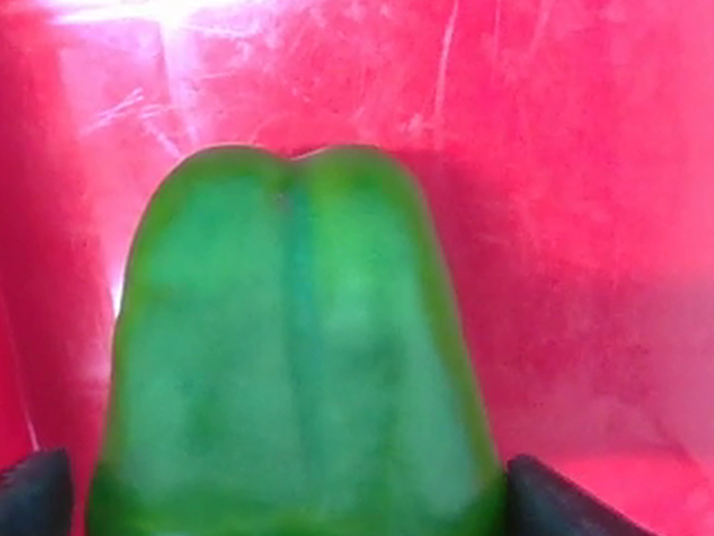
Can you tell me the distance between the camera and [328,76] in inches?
6.77

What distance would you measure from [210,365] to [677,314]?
0.333ft

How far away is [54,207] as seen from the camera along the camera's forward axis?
181 millimetres

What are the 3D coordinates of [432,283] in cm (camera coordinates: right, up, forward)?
(1.1, -0.3, 13.2)

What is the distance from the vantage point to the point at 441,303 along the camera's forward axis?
0.133m

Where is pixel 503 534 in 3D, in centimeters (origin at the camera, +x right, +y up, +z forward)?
(2.3, -4.1, 13.2)

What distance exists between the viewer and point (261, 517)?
4.61 inches

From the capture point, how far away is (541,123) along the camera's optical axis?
0.561 ft

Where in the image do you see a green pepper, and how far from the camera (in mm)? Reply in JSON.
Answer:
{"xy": [294, 483], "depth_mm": 119}

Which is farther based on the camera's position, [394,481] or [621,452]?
[621,452]

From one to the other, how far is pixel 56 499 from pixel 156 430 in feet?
0.101

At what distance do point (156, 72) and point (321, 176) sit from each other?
57mm

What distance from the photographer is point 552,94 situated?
170mm

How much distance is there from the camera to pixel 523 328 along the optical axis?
18.0cm

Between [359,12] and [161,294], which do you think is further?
[359,12]

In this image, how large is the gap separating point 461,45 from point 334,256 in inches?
2.43

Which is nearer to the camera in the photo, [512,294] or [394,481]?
[394,481]

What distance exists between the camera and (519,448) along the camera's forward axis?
0.611ft
